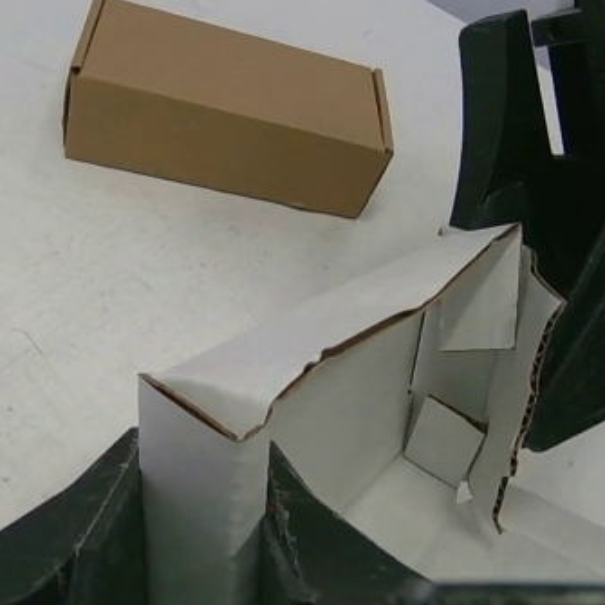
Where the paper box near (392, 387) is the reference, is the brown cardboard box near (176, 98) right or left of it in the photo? left
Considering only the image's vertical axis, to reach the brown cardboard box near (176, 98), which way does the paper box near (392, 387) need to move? up
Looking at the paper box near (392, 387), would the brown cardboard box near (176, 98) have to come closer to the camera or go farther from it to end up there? closer
